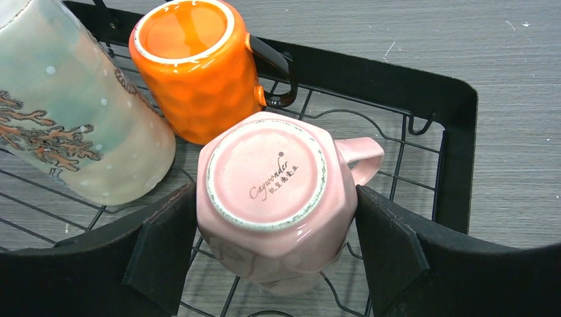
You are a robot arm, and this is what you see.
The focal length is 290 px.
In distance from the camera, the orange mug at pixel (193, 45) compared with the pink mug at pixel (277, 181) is farther.
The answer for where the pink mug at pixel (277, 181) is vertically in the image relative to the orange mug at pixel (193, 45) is down.
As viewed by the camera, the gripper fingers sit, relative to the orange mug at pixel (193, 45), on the right.
